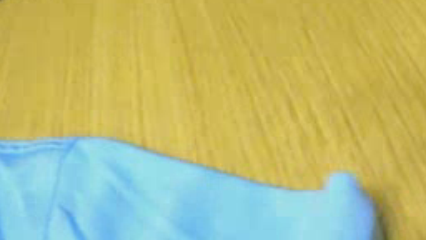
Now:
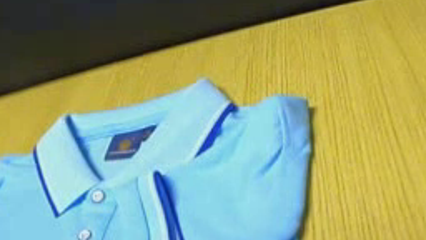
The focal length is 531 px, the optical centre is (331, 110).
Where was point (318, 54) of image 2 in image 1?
[53, 41]
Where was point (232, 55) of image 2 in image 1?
out of view
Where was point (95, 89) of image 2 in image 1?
out of view
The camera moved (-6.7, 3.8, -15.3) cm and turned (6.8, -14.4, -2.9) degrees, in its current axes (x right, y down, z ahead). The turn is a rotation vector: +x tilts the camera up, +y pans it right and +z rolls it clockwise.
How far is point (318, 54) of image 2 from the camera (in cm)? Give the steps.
Same point in image 1: (53, 41)
Lens distortion: too large to triangulate
Depth ≈ 43.8 cm
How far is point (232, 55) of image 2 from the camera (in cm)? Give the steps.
Same point in image 1: out of view, so can't triangulate
Depth ≈ 46.3 cm
